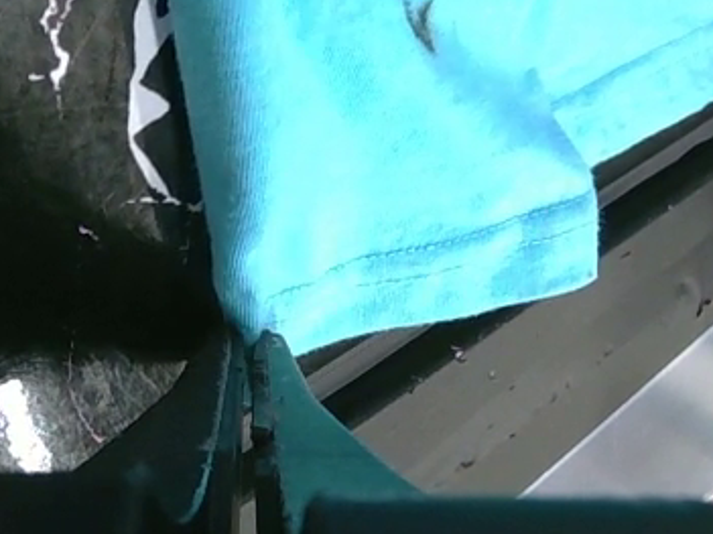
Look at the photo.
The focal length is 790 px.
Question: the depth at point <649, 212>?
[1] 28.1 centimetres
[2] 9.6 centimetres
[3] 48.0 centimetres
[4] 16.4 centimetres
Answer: [1] 28.1 centimetres

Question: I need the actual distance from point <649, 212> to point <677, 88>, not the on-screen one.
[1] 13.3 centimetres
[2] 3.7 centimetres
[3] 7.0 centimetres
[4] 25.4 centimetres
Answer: [3] 7.0 centimetres

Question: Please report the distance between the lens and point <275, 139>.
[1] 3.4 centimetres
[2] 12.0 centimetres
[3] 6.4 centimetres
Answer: [2] 12.0 centimetres

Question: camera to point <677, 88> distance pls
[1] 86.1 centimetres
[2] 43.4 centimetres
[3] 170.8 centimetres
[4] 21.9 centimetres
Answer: [4] 21.9 centimetres

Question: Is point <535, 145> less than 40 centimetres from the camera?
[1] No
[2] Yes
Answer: [2] Yes

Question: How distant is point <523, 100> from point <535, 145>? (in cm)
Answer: 0.9 centimetres.

